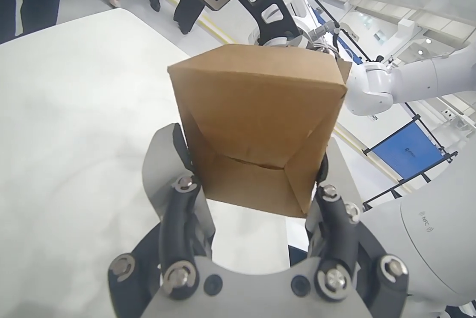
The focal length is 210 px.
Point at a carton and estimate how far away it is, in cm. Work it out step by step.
Position in the image: (258, 112)
Edges: (178, 107), (329, 139)
Size in the image = sqrt((329 - 178)^2 + (139 - 107)^2) = 154 px
Actual size ≈ 6.8 cm
Depth = focal length * actual size / size in the image = 210 * 6.8 / 154 = 9.3 cm
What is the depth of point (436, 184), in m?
0.382
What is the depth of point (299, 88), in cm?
7.8
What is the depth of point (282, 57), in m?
0.103
